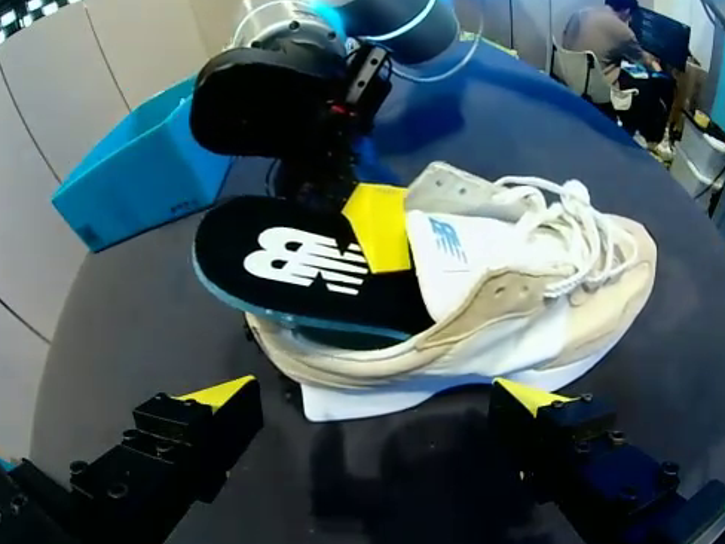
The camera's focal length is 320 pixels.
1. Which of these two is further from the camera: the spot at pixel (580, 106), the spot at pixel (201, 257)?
the spot at pixel (580, 106)
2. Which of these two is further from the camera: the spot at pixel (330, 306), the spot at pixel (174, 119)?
the spot at pixel (174, 119)
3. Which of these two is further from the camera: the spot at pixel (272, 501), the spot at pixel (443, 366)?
the spot at pixel (272, 501)
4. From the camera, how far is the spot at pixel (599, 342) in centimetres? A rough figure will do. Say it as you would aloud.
fifteen centimetres
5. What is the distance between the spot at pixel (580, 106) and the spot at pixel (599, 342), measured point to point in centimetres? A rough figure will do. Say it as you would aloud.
forty-eight centimetres
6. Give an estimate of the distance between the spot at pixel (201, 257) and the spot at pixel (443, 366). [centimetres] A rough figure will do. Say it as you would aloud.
eleven centimetres
